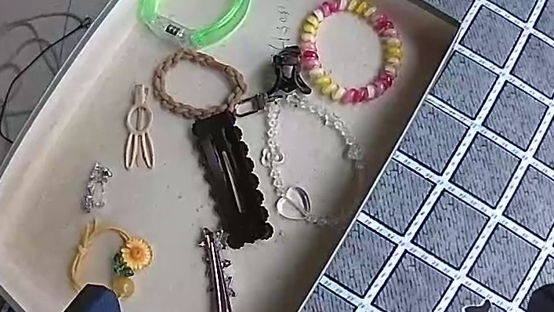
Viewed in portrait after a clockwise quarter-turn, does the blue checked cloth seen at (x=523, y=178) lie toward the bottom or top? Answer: bottom
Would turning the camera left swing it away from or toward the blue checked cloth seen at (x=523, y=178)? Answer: away from
